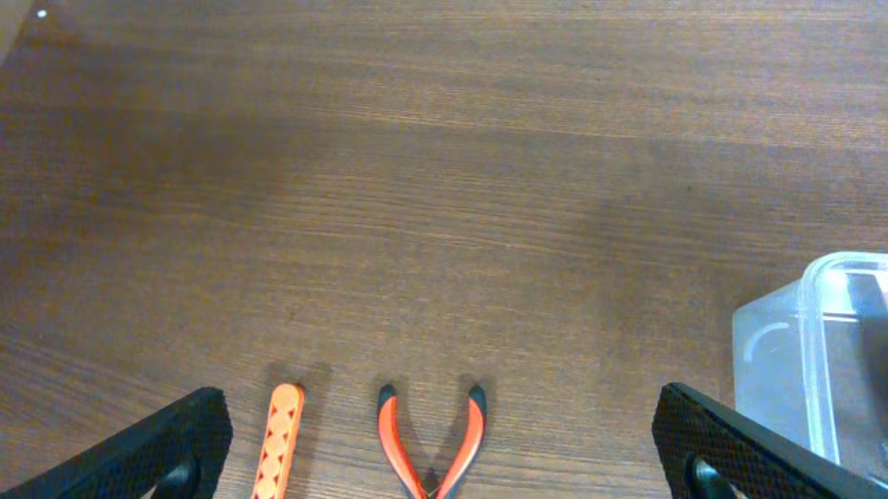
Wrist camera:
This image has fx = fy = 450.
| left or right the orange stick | left |
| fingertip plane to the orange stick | 158 millimetres |
